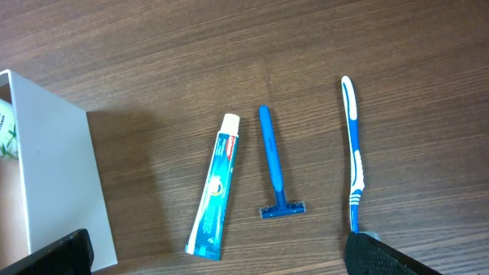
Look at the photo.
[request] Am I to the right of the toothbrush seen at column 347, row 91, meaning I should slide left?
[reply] nope
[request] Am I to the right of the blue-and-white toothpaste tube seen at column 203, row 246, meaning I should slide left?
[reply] yep
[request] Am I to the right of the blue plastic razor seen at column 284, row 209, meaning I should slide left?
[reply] nope
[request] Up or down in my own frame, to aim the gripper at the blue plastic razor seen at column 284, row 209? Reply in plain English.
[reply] It's down.
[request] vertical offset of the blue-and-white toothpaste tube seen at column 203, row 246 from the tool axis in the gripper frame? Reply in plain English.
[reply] Approximately 12.3 centimetres down.
